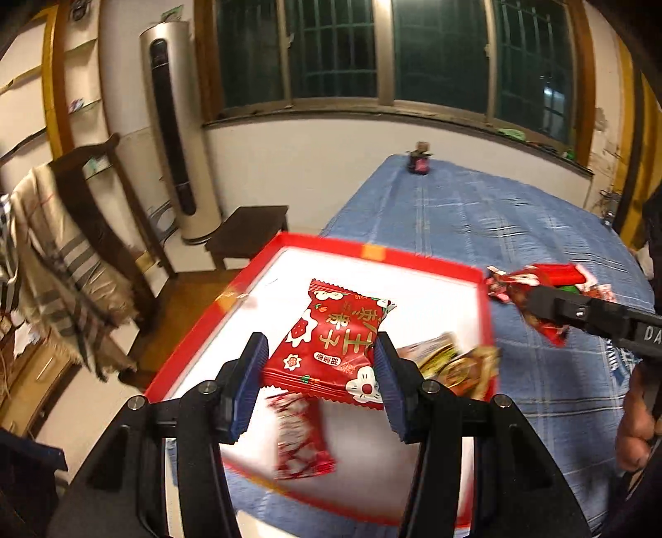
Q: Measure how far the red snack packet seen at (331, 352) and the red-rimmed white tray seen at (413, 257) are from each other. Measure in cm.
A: 20.7 cm
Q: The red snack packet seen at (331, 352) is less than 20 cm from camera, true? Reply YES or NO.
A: YES
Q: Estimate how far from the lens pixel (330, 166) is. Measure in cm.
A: 149.0 cm
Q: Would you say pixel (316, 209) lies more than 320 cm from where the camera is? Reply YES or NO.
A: NO
